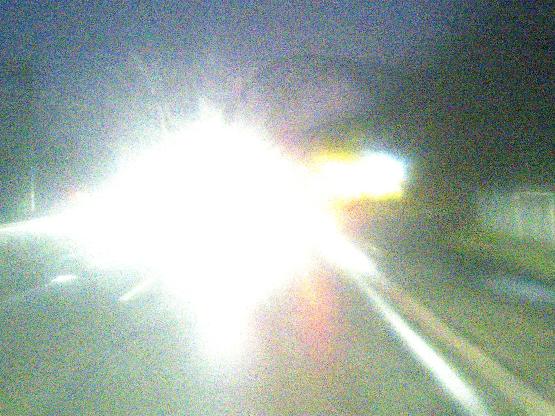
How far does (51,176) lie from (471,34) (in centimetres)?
1616

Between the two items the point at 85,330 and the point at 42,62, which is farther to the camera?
the point at 42,62

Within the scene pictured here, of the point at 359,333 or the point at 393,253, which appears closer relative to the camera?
the point at 359,333

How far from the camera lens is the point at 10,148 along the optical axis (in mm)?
41394

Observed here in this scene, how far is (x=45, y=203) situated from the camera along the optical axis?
1624 inches

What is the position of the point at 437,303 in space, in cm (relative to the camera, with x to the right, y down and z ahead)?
(197, 117, 1466)

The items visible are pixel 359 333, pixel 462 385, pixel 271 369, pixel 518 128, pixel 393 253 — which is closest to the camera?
pixel 462 385

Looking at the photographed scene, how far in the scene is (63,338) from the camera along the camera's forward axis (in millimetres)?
12676

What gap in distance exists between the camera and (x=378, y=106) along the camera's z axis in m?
63.1

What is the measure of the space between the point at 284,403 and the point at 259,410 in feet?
0.61

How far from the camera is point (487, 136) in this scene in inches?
1314

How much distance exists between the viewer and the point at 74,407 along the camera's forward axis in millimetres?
8337

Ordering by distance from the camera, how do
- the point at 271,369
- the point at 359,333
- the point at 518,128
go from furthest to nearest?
the point at 518,128, the point at 359,333, the point at 271,369

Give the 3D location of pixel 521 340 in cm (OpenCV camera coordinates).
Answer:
(217, 117, 1057)

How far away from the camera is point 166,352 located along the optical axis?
446 inches

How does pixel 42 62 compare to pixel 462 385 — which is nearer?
pixel 462 385

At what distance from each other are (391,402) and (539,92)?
25853 mm

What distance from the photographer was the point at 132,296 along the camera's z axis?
55.7 ft

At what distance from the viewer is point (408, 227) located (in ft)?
233

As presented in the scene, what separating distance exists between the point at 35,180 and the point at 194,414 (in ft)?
111

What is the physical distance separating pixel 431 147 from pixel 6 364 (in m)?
53.2

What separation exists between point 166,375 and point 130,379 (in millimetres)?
345

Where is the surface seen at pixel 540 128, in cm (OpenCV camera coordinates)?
(732, -222, 3311)
